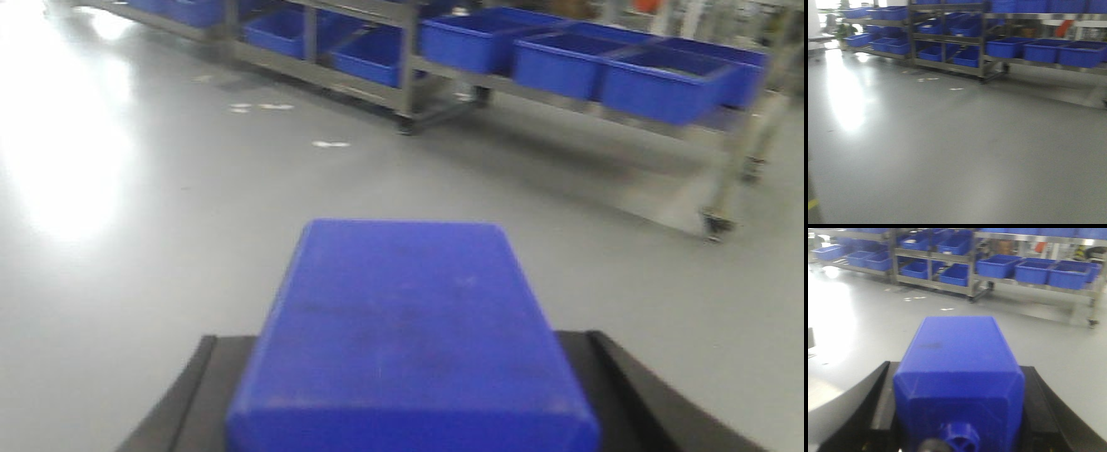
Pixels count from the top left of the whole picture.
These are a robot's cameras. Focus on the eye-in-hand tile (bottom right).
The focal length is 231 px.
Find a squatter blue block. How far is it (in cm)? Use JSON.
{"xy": [957, 345], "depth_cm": 9.9}
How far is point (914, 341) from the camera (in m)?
0.103
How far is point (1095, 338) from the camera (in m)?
2.226
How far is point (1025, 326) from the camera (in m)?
2.518
